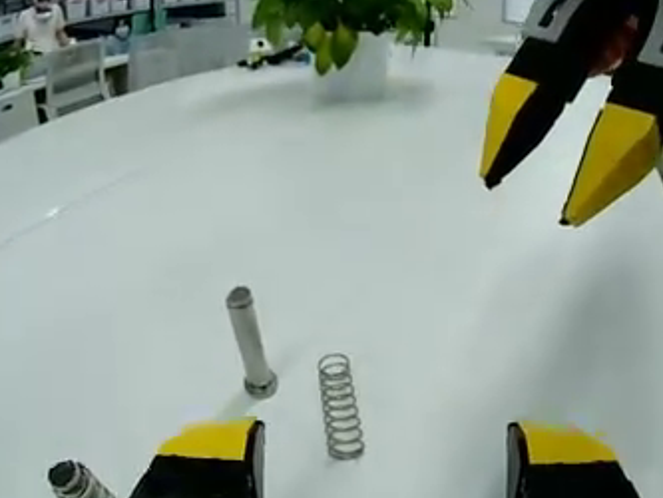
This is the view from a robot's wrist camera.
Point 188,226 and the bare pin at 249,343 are 197 millimeters apart.
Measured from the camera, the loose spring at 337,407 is 186 millimeters away.
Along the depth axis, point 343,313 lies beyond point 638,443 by 103 millimeters.
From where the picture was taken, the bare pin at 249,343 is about 180 millimeters away.
